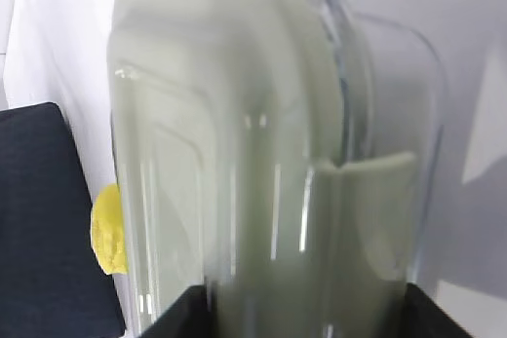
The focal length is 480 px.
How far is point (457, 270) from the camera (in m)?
0.13
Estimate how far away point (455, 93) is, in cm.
11.6
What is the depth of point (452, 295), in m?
0.13
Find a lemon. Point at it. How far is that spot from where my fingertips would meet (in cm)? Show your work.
Where the fingertips would meet: pixel (299, 316), depth ≈ 12.1 cm
Lemon: pixel (108, 233), depth ≈ 26.8 cm
Forward = object depth - fingertip depth = 26.8 - 12.1 = 14.7 cm
Right of the fingertips ≈ -10.8 cm
Down from the fingertips ≈ -1.6 cm
Straight-line distance = √(forward² + right² + down²) = √(14.7² + (-10.8)² + (-1.6)²) = 18.3 cm
